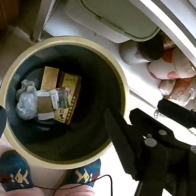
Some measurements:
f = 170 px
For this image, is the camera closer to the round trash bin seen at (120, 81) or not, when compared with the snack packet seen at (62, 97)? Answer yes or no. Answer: yes
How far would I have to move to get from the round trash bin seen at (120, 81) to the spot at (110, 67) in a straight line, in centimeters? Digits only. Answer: 3.4
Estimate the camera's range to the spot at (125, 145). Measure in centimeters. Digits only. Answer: 8.6
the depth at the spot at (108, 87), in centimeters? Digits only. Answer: 36.1
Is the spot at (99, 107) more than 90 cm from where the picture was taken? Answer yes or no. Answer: no
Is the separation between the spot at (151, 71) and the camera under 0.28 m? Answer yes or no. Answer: no
